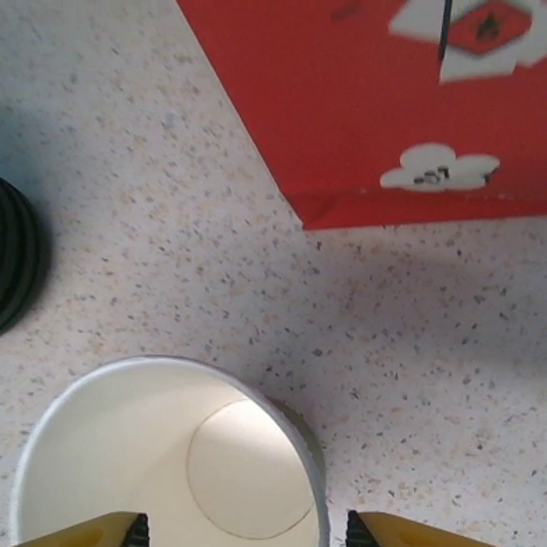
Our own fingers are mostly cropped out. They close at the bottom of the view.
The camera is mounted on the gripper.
end effector lateral offset to the red paper bag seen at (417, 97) (cm): 4.3 right
tool tip to the red paper bag along axis (cm): 8.0
gripper-frame vertical shift to the red paper bag (cm): 6.6 up
